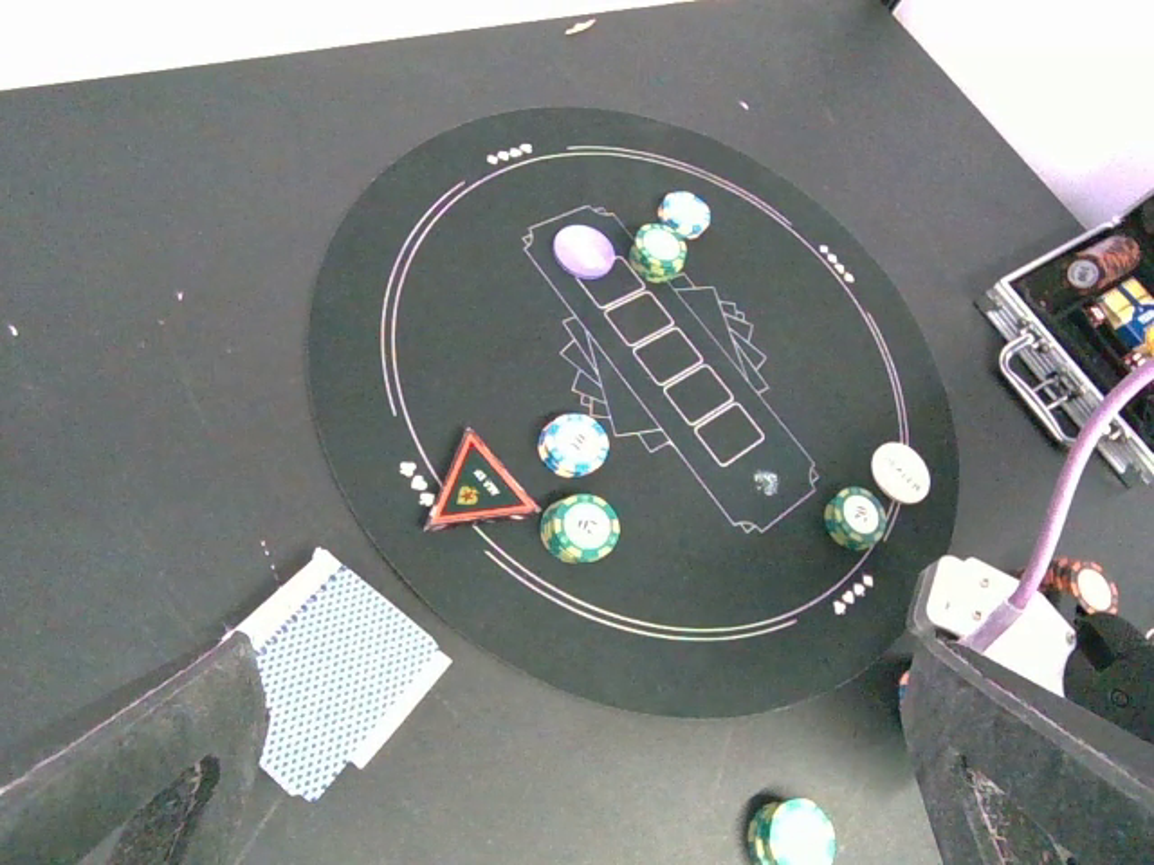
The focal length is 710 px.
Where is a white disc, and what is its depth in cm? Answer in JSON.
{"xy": [900, 471], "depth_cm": 51.9}
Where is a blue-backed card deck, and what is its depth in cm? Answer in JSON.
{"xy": [334, 671], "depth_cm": 33.4}
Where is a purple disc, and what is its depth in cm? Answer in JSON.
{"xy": [583, 251], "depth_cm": 52.2}
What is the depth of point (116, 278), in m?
0.420
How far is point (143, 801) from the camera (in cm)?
7.3
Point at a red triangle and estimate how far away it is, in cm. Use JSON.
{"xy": [476, 480], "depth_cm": 41.8}
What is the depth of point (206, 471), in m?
0.388
